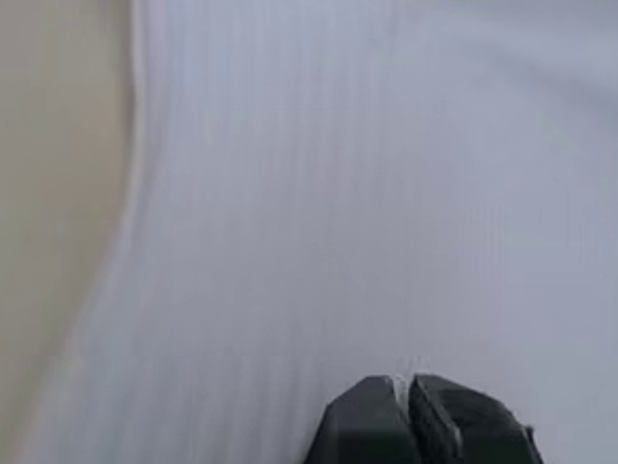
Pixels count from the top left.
**Question:** I wonder if point <134, 229> is further away from the camera than point <475, 81>. (Y/N)
**Answer:** N

**Question:** Which is farther away in this picture, point <85, 456> or point <559, 111>?
**Answer:** point <559, 111>

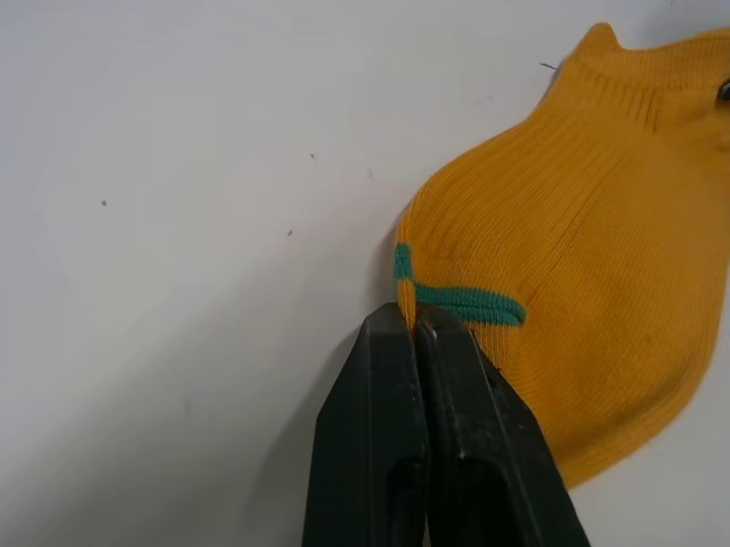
**Question:** Which is farther away in this picture, point <282, 277> or point <389, 396>?
**Answer:** point <282, 277>

